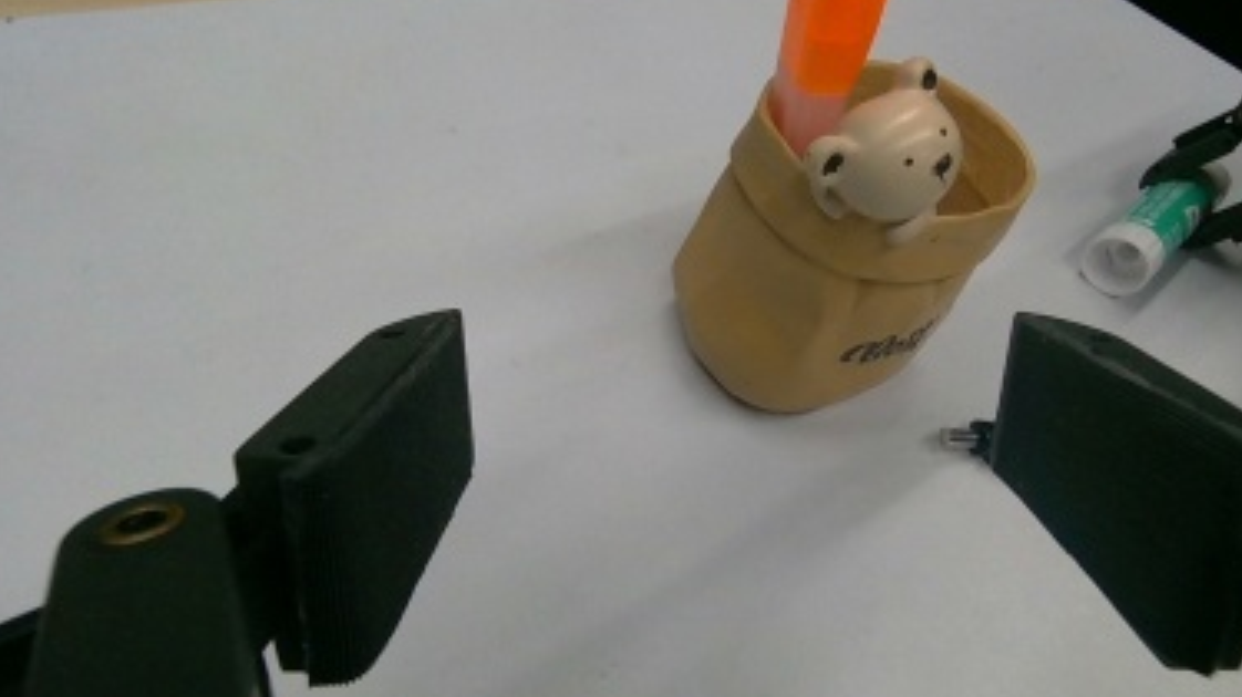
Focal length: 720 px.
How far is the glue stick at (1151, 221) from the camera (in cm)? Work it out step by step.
Actual size ≈ 2.2 cm
Edges: (1137, 207), (1177, 247)
Apparent size = sqrt((1177 - 1137)^2 + (247 - 207)^2) = 57 px
Distance from the camera = focal length * actual size / apparent size = 720 * 2.2 / 57 = 27.8 cm
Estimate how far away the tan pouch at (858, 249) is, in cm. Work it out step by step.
Actual size ≈ 7.3 cm
Edges: (731, 156), (945, 312)
Apparent size = sqrt((945 - 731)^2 + (312 - 156)^2) = 265 px
Distance from the camera = focal length * actual size / apparent size = 720 * 7.3 / 265 = 19.8 cm
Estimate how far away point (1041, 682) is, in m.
0.183
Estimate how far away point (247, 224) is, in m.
0.224
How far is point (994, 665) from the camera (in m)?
0.183
